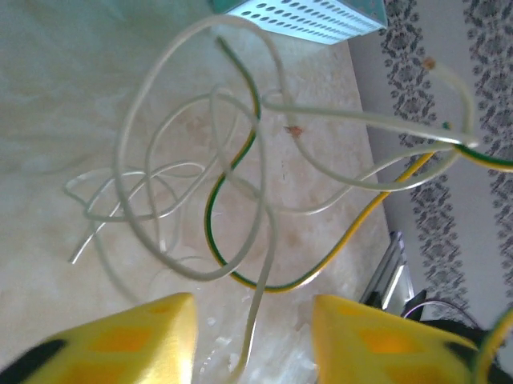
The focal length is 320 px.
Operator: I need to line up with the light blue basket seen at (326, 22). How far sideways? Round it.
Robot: Approximately 8 centimeters right.
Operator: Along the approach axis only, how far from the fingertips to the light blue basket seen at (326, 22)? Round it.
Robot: I'd say 32 centimeters.
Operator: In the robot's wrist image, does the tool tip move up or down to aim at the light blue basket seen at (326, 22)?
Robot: Shift up, then it points at the light blue basket seen at (326, 22).
